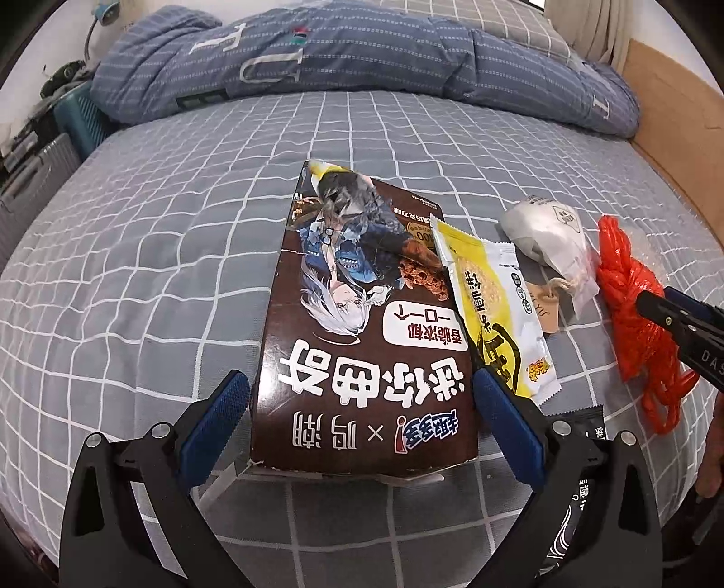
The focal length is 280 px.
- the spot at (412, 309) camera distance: 0.116 m.
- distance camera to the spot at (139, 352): 0.137 m.
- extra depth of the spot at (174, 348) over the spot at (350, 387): 0.048 m.
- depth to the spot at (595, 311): 0.171 m.
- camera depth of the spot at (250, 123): 0.393 m.
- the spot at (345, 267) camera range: 0.118 m.
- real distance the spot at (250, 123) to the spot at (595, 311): 0.550 m.
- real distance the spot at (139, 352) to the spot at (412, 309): 0.169 m.
